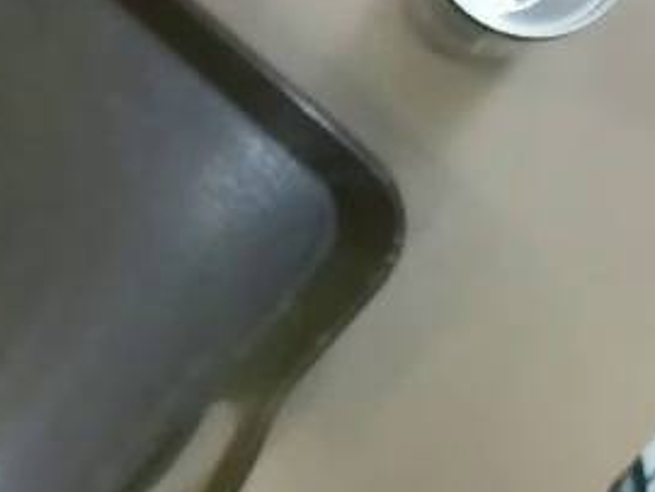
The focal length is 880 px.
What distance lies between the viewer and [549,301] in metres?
0.322

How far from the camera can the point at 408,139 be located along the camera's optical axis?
315 millimetres

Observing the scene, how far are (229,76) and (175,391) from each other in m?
0.118

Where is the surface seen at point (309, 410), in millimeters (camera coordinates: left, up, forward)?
(7, -62, 328)

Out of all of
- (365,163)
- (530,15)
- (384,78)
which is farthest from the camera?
(384,78)

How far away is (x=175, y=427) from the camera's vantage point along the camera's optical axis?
0.326 metres

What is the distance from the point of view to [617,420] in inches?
12.89

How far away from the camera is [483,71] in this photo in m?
0.312

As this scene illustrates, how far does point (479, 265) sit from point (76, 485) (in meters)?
0.178

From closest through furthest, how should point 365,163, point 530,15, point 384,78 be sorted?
point 530,15 → point 365,163 → point 384,78

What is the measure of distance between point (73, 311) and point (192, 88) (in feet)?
0.308

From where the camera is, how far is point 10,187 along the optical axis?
31.3 centimetres

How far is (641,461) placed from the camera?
47.4 cm

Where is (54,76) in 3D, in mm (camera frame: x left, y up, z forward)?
(100, 62, 308)

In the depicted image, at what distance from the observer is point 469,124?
31.4 cm

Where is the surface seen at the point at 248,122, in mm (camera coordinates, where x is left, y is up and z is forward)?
(28, 44, 311)

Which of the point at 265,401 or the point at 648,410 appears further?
the point at 648,410

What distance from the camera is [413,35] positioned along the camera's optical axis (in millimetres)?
310

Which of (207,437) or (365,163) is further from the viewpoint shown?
(207,437)

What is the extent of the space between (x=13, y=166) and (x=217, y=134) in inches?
3.06

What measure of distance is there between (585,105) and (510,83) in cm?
3.0

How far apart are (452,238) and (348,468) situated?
97 mm

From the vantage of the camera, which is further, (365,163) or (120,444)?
(120,444)
